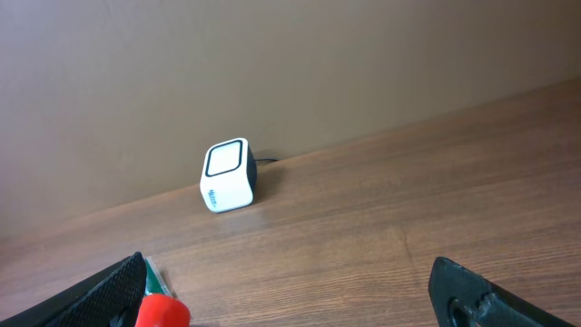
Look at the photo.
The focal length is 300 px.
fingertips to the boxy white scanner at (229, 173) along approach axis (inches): 15.1
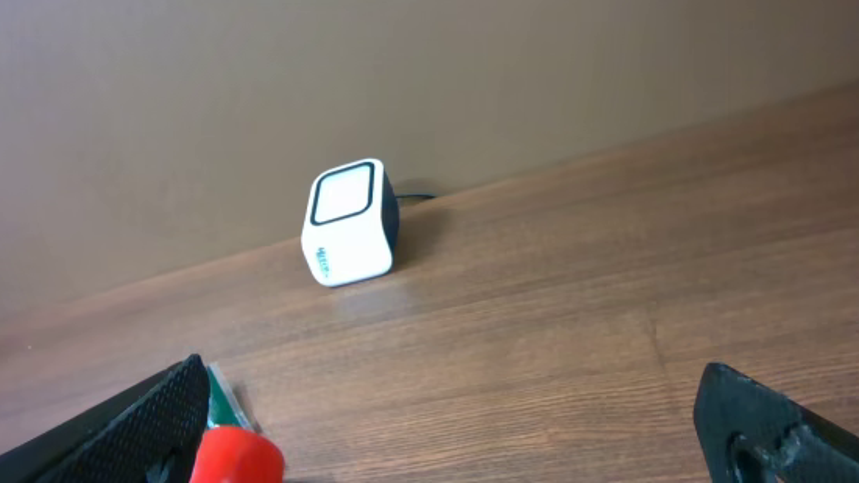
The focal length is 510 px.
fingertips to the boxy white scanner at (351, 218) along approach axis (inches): 15.0
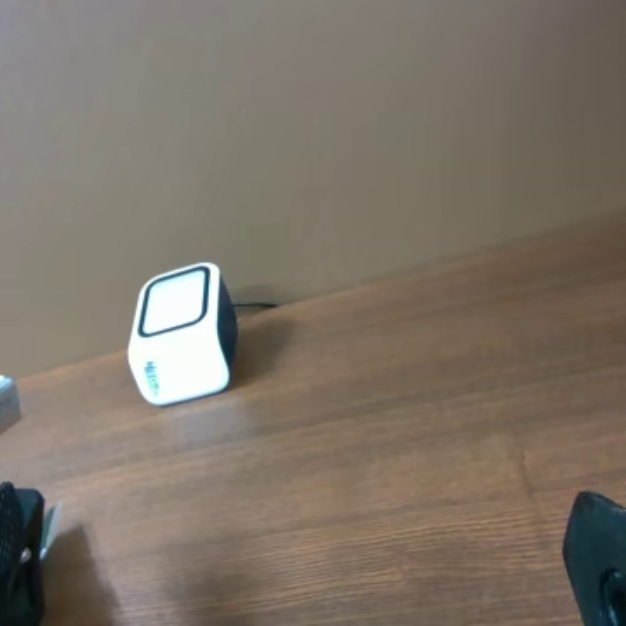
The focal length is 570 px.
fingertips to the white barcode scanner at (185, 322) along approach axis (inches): 15.5
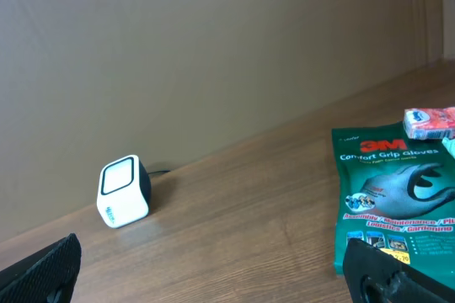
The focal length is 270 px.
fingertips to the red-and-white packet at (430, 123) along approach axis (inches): 11.1
